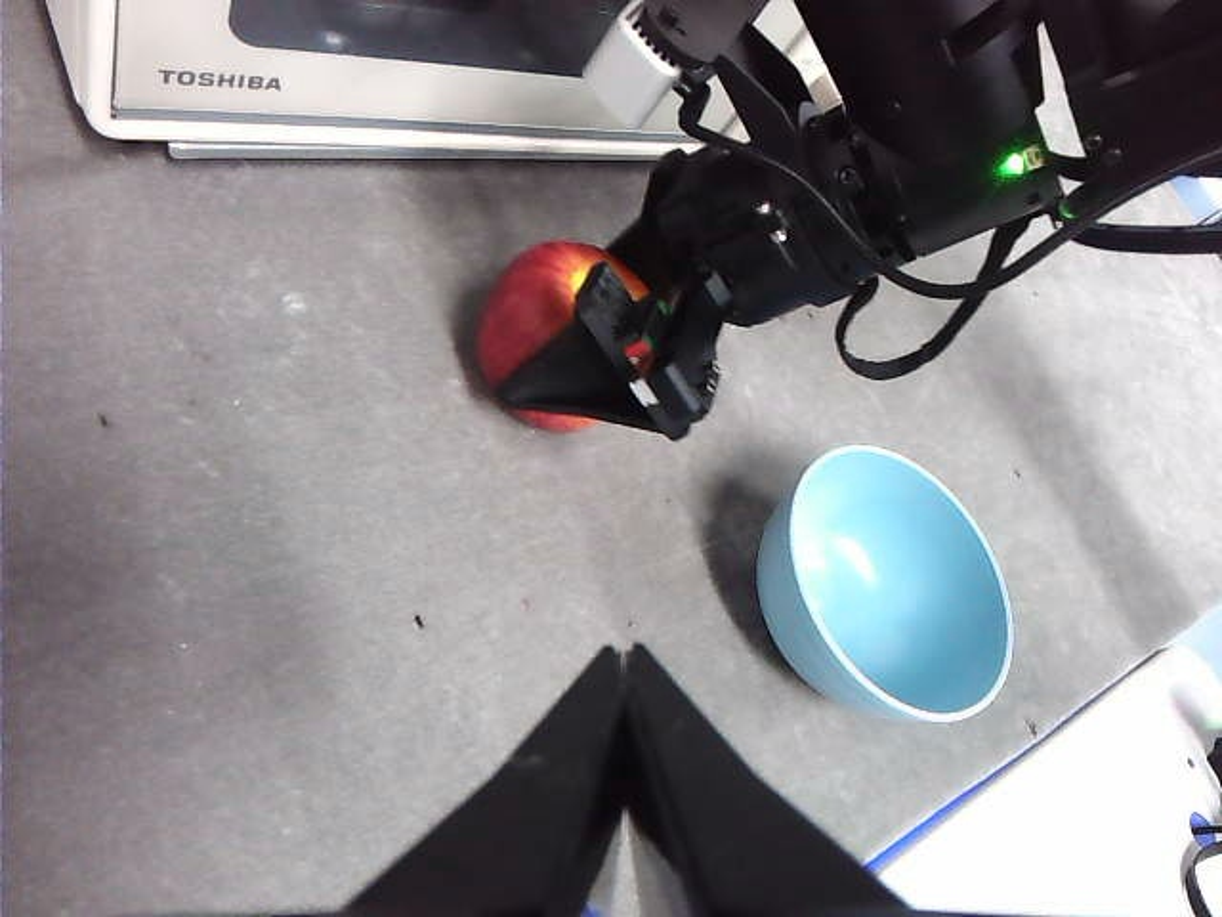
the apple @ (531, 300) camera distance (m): 0.34
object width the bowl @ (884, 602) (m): 0.11
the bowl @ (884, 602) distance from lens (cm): 42
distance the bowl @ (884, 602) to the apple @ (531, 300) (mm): 226
